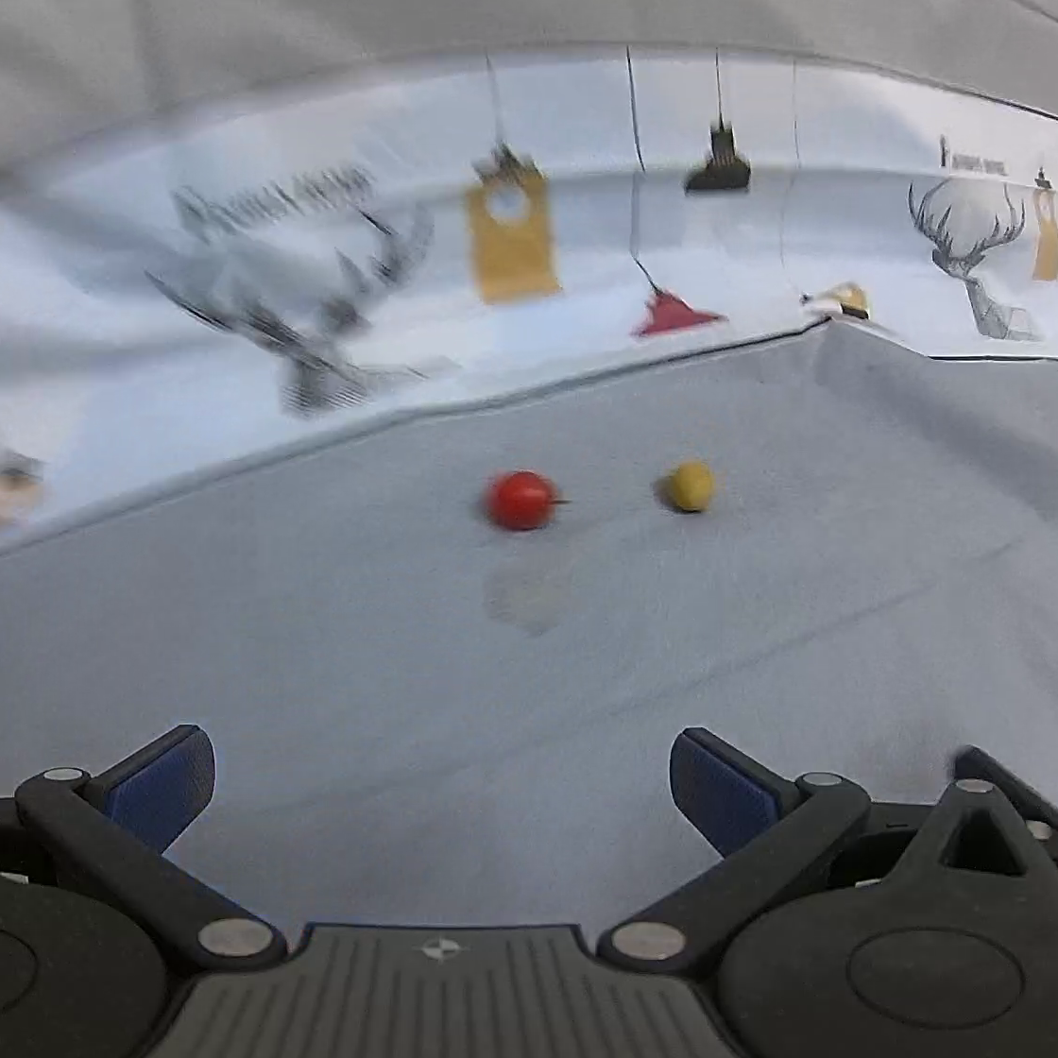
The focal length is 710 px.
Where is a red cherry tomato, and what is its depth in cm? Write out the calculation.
Position in the image: (521, 501)
Endpoints: (486, 501), (558, 501)
Span in pixels = 558 - 486 = 72 px
True span ~ 3.7 cm
Distance from the camera = focal length * true span / span in pixels = 710 * 3.7 / 72 = 36.5 cm
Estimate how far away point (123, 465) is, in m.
0.412
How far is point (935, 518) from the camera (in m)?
0.350
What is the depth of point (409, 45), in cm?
35.5
